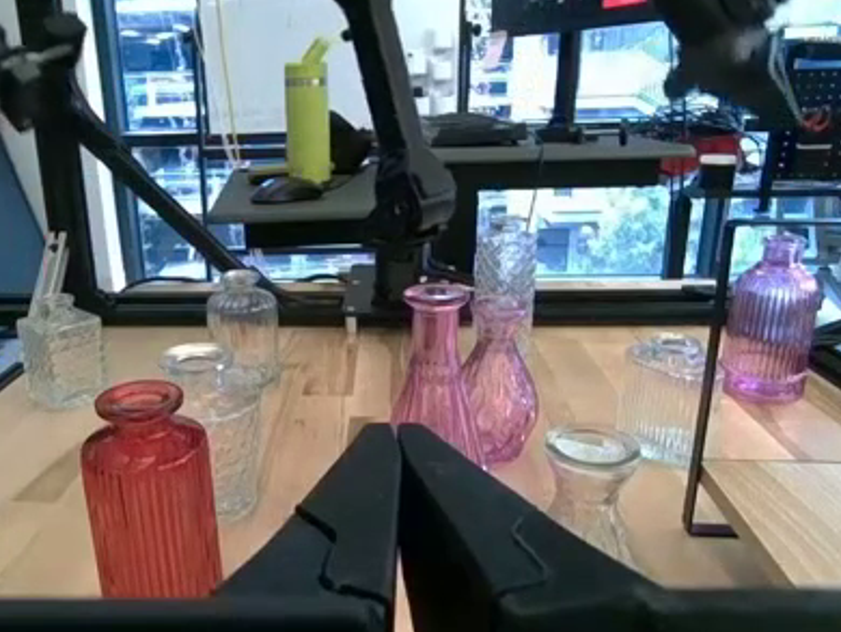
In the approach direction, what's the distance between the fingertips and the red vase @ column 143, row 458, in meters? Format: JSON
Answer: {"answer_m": 0.143}
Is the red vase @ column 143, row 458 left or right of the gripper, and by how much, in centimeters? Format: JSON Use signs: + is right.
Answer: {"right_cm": -8.6}
